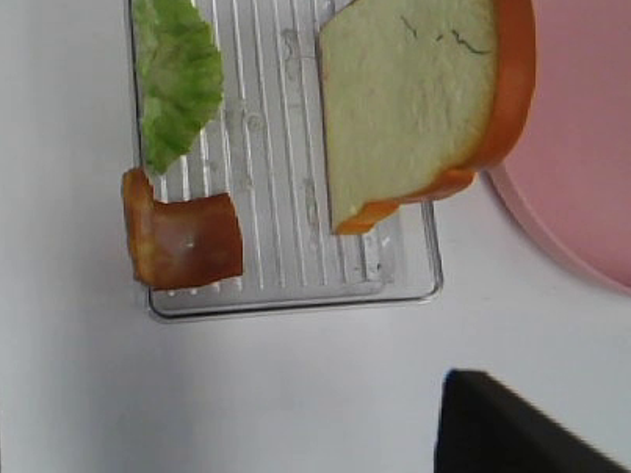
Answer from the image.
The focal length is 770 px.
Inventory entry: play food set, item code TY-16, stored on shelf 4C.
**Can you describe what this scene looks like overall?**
A clear, ridged tray sits on a white surface, holding what look like toy or replica foods: a slice of bread, a green lettuce leaf and a glossy brown piece. Part of a round pink item shows at the right. A dark, blurry shape, probably part of the gripper, pokes in at the lower right.

**For the next grasp on the pink plate at <625, 119>, shift left or shift right?**
right

**How far ahead of the fingertips is the pink plate at <625, 119>, measured along the gripper's pointing direction, in millimetres? Number only.**
320

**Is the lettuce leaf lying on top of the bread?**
No, it's apart from the bread.

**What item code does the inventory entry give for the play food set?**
The item code given is TY-16.

